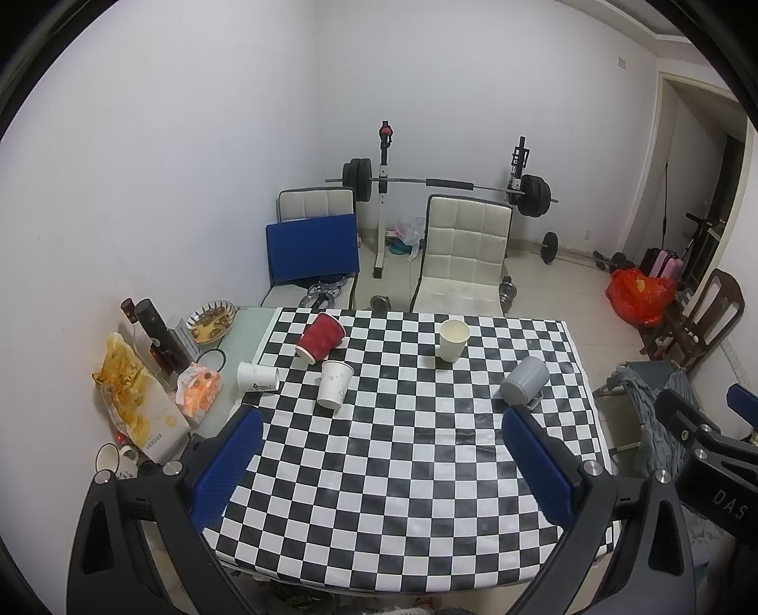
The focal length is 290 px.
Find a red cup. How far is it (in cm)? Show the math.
Location: (321, 336)
Endpoints: (302, 358), (336, 320)
Apparent size = √((336 - 302)² + (358 - 320)²) = 51 px
Real size ≈ 12.4 cm
Distance = focal length × real size / apparent size = 290 × 12.4 / 51 = 70.5 cm
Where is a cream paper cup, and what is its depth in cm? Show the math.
Location: (453, 339)
Endpoints: (450, 363), (456, 319)
Apparent size = √((456 - 450)² + (363 - 319)²) = 44 px
Real size ≈ 10.7 cm
Distance = focal length × real size / apparent size = 290 × 10.7 / 44 = 70.5 cm
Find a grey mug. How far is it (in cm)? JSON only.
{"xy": [525, 381], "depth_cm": 56.9}
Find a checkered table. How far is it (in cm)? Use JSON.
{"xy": [403, 473], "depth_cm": 51.1}
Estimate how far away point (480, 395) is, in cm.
63.5
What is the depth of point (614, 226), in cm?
219.3
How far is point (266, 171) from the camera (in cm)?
118.9
